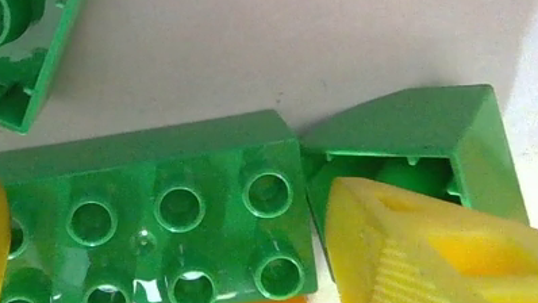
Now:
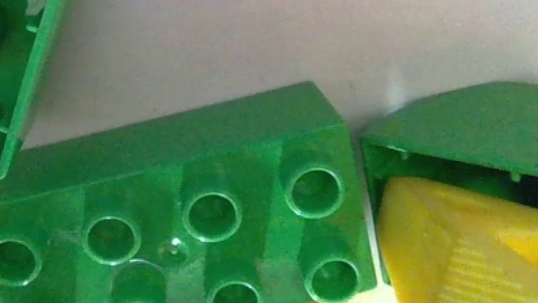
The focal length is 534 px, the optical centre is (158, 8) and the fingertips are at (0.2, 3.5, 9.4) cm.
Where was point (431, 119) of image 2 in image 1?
[360, 121]
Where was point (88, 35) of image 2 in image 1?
[99, 30]
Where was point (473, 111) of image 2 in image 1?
[391, 112]
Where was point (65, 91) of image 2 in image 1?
[74, 78]
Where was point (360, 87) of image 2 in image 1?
[310, 92]
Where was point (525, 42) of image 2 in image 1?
[439, 48]
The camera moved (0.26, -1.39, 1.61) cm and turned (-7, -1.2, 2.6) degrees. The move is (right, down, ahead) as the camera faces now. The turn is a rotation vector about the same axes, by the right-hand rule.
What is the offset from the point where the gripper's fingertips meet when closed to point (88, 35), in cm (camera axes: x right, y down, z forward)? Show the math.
Match in image 1: (99, 30)
Lens distortion: small
Without the rotation = (99, 30) rotated by (7, 1.2, -2.6) degrees = (110, -33)
Shift in y = -33 - 35 = -68 px
Pixels from centre = -33 - 8 = -41 px
Depth = (focal length * move down - pixels from centre * move ahead) / shift = (534 * (-1.39) - (-41) * 1.61) / (-68) = (-742.26 - (-66.01)) / (-68) = -676.25 / (-68) = 9.9 cm
Right of the camera = (x - centre x) * depth / focal length = (88 - 158) * 9.9 / 534 = -1.3 cm
Down from the camera = (y - centre y) * depth / focal length = (35 - 8) * 9.9 / 534 = 0.5 cm
From the fingertips = (right, down, depth) - fingertips = (-1.3, 0.5, 9.9) - (0.2, 3.5, 9.4) = (-1.5, -3.0, 0.5) cm
Between the fingers? no
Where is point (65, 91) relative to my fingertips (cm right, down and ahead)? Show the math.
Match in image 1: (74, 78)
Lens distortion: small
Without the rotation = (74, 78) rotated by (7, 1.2, -2.6) degrees = (88, 16)
Shift in y = 16 - 91 = -75 px
Pixels from centre = 16 - 8 = 8 px
Depth = (focal length * move down - pixels from centre * move ahead) / shift = (534 * (-1.39) - 8 * 1.61) / (-75) = (-742.26 - 12.88) / (-75) = -755.14 / (-75) = 10.1 cm
Right of the camera = (x - centre x) * depth / focal length = (65 - 158) * 10.1 / 534 = -1.8 cm
Down from the camera = (y - centre y) * depth / focal length = (91 - 8) * 10.1 / 534 = 1.6 cm
From the fingertips = (right, down, depth) - fingertips = (-1.8, 1.6, 10.1) - (0.2, 3.5, 9.4) = (-2.0, -1.9, 0.7) cm
Between the fingers? maybe
